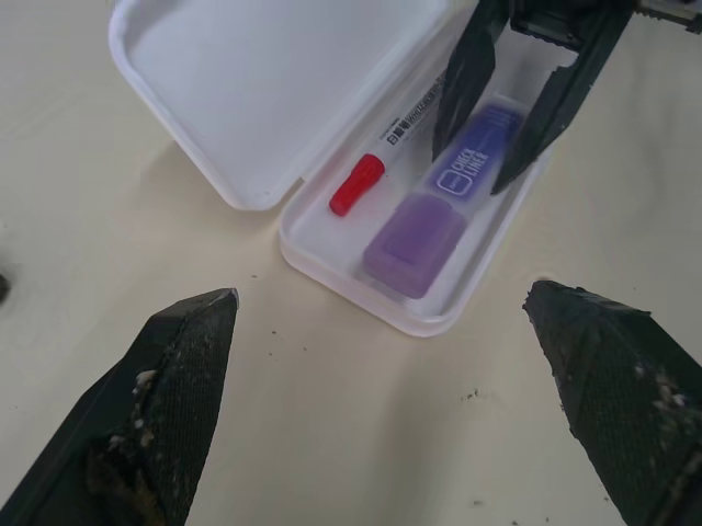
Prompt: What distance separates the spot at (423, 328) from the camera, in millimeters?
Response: 182 mm.

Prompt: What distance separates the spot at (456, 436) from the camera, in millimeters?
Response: 165 mm.

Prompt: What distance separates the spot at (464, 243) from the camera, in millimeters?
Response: 200 mm.

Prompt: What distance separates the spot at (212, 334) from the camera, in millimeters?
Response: 83 mm.

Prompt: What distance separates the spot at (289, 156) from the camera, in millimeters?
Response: 195 mm.

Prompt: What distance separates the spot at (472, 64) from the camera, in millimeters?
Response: 193 mm.

